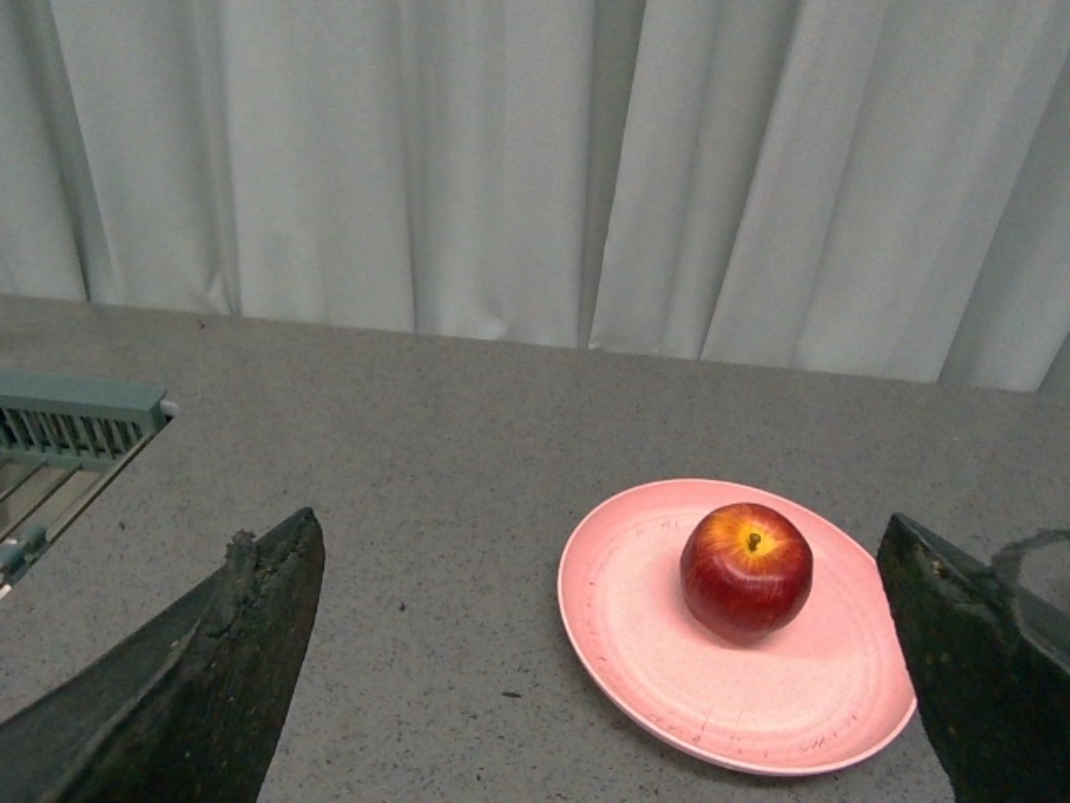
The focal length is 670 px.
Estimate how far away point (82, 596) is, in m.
0.434
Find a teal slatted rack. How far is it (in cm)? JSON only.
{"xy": [67, 435], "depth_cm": 65.0}
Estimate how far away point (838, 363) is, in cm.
73.3
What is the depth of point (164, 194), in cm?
70.9
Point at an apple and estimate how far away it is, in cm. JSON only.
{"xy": [748, 571], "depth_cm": 38.8}
